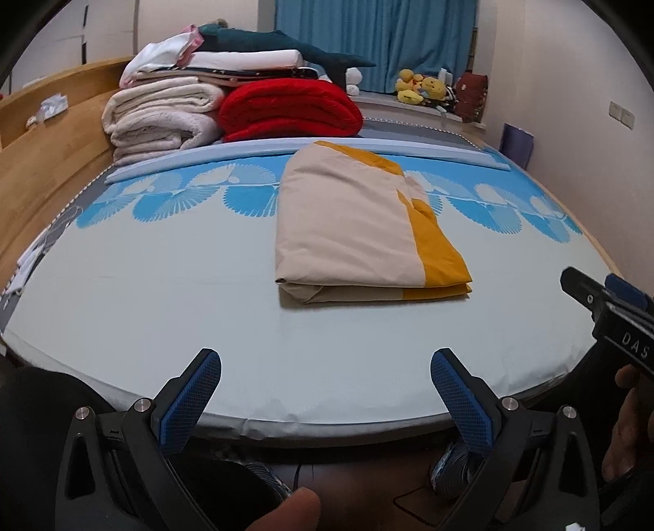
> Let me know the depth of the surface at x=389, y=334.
322 millimetres
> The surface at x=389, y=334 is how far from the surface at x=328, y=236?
160 millimetres
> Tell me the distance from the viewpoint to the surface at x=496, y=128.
1151 millimetres
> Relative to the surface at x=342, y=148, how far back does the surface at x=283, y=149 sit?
270 millimetres
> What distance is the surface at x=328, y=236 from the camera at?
355 millimetres
